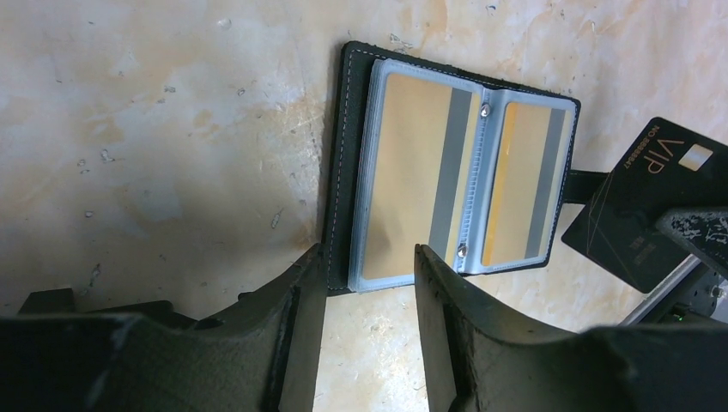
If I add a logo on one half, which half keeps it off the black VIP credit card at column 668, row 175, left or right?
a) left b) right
a
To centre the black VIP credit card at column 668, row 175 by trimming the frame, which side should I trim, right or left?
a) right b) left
b
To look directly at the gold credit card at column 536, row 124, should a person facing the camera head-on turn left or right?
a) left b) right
a
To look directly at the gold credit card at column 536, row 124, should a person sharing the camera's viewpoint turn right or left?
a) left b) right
b
